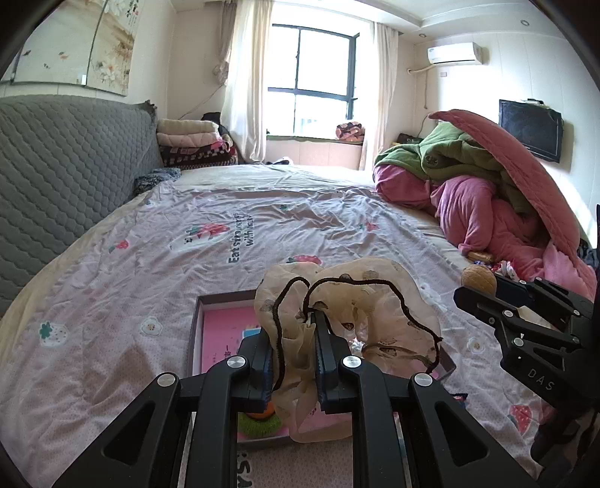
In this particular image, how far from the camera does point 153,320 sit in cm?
29.5

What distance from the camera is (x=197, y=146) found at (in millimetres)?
1551

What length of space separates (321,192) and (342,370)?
2.854 feet

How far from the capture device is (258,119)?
222.5 cm

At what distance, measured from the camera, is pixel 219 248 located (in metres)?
0.502

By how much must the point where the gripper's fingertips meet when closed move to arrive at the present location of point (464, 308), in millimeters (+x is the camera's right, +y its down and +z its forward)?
(124, 2, 5)

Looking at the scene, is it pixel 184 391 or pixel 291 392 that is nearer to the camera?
pixel 184 391

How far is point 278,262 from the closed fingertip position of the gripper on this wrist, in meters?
0.351

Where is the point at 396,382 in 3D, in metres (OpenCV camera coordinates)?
(0.037, 0.046, 0.070)

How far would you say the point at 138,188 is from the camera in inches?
39.43

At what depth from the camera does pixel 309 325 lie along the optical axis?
0.100 m

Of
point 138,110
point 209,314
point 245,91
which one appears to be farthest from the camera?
point 245,91

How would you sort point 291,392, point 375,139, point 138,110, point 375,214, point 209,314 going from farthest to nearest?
point 375,139
point 138,110
point 375,214
point 209,314
point 291,392

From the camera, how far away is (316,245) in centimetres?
54.8

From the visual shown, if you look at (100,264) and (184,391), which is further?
(100,264)

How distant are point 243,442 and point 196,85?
9.788ft

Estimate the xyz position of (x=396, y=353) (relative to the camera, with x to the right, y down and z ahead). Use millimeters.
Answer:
(49, 47, 100)

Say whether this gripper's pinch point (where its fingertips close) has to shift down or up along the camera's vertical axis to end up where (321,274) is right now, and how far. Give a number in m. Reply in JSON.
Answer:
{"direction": "up", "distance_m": 0.027}

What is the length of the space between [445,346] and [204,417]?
1.147ft

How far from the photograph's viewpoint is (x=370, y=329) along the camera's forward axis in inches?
4.18

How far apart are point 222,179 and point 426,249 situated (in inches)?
41.70

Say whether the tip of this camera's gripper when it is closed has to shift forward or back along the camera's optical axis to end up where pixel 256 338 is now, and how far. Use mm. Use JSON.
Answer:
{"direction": "back", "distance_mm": 35}

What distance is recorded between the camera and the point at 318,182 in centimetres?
116.6

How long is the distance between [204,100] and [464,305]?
2882 millimetres

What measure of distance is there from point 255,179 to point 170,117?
6.276 ft

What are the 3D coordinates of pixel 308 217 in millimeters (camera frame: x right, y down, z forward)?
(34, -119, 680)
